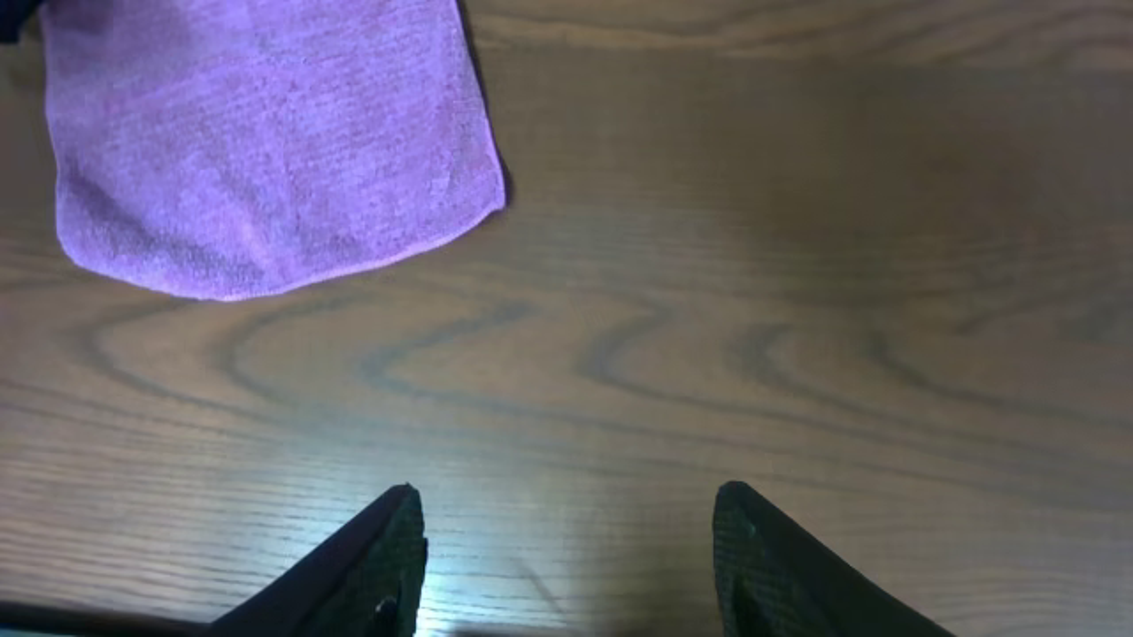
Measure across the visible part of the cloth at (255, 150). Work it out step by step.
Real size ~ 30.7 cm
Edge pixels: (55, 150), (494, 150)
Size in pixels = 494 - 55 = 439 px
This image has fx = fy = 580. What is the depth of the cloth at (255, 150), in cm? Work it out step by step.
Distance from the camera = focal length * real size / size in pixels = 580 * 30.7 / 439 = 40.6 cm
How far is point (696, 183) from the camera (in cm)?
36.8
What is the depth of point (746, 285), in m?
0.355
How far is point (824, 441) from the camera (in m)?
0.338
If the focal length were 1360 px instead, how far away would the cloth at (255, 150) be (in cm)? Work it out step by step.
Distance from the camera = focal length * real size / size in pixels = 1360 * 30.7 / 439 = 95.1 cm
